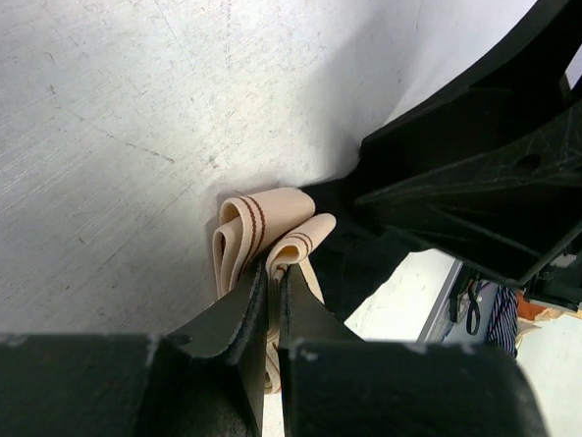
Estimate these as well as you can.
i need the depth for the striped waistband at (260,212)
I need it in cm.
13.4 cm
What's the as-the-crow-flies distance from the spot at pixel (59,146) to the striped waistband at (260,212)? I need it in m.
0.063 m
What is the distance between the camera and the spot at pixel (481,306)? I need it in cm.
70.4 cm
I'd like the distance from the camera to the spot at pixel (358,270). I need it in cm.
21.0 cm
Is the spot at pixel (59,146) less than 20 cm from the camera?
Yes
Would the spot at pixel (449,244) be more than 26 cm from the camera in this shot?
No
